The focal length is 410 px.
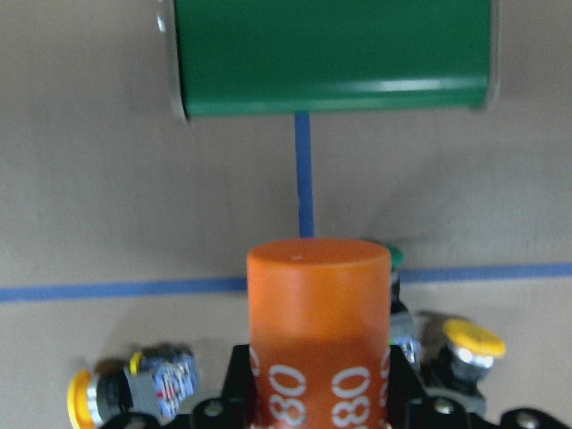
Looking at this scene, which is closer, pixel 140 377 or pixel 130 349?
pixel 140 377

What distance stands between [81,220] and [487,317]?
287 millimetres

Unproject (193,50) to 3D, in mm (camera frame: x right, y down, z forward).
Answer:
(-45, -77, 194)

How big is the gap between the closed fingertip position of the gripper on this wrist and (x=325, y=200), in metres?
0.136

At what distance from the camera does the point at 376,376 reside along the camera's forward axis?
4.84 inches

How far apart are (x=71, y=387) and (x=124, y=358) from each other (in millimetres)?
35

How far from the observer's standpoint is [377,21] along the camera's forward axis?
0.197 m

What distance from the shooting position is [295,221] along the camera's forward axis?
0.913ft

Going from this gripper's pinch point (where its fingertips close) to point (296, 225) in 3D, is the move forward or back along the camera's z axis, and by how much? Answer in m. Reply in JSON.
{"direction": "forward", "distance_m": 0.118}

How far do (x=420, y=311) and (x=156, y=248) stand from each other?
187mm

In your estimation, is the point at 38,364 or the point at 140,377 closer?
the point at 140,377

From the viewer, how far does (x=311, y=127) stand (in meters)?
0.271

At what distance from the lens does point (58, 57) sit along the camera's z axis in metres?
0.259

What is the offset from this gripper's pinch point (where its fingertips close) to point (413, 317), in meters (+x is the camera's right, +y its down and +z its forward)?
(0.075, 0.015, 0.131)

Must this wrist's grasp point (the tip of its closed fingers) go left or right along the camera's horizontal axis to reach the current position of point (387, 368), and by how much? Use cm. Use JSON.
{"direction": "right", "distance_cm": 2.0}

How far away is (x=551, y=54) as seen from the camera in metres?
0.274

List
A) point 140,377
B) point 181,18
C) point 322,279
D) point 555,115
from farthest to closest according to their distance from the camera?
point 555,115, point 140,377, point 181,18, point 322,279

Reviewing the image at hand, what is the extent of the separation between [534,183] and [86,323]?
32.1 centimetres

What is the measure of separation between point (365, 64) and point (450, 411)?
0.154 metres

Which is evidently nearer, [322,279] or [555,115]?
[322,279]

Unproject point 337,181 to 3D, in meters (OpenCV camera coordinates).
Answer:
(0.032, -0.022, 0.276)

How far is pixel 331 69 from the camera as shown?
199 mm

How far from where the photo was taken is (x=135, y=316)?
0.923 ft

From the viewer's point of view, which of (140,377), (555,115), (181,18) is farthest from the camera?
(555,115)

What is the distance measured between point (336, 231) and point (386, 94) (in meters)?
0.104

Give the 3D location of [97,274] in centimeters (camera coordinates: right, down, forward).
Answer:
(-12.8, 4.1, 27.6)

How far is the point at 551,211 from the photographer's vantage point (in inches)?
11.30
